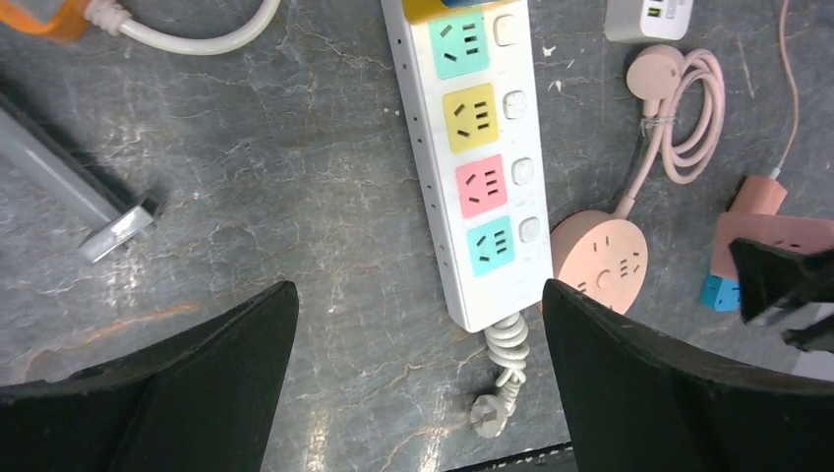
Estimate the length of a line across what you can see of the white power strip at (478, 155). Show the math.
Real span: about 8.1 cm
Edges: (417, 168), (540, 142)
Apparent span = sqrt((540 - 417)^2 + (168 - 142)^2) = 126 px
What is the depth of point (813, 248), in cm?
33.4
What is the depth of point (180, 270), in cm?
23.2
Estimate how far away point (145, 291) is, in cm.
22.7
